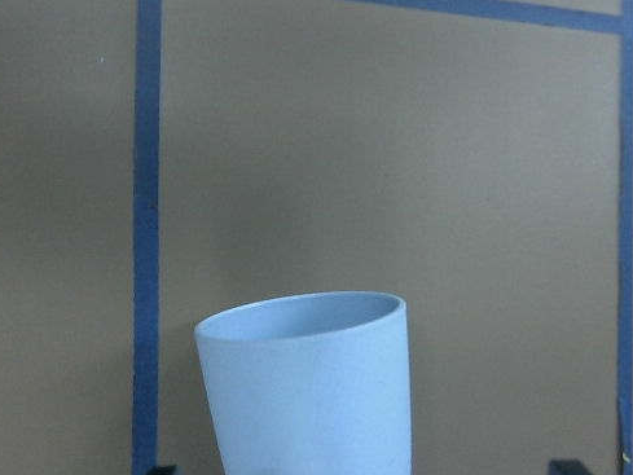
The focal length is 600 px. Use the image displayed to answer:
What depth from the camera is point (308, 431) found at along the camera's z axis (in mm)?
188

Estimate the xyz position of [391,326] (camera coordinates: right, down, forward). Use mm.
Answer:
(26, 30, 204)

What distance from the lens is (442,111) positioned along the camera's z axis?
28.6cm

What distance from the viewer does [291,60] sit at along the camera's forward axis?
26.7 centimetres

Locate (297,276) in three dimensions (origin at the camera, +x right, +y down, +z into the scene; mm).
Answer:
(-9, 17, 263)

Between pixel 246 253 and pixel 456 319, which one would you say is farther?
pixel 456 319

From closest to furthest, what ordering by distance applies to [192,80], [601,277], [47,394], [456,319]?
[47,394], [192,80], [456,319], [601,277]

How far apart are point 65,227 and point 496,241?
0.194m

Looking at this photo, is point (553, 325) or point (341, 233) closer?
point (341, 233)

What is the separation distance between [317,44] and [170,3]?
6.5 cm

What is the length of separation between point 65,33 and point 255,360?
0.154 meters

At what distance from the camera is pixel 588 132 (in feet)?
1.009

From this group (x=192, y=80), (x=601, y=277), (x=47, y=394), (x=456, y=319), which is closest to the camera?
(x=47, y=394)

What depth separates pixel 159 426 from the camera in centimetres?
24.4

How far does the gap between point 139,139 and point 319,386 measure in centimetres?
12.9

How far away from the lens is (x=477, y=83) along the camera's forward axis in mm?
291

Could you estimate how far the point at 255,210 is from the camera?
10.21 inches

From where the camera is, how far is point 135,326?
0.798ft

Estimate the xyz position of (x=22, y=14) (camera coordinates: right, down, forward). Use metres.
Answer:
(-0.114, -0.087, 0.237)

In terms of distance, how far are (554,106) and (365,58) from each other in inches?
3.99

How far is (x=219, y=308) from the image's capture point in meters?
0.253

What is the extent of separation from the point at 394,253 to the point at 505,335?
70 mm

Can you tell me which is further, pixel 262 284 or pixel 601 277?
pixel 601 277
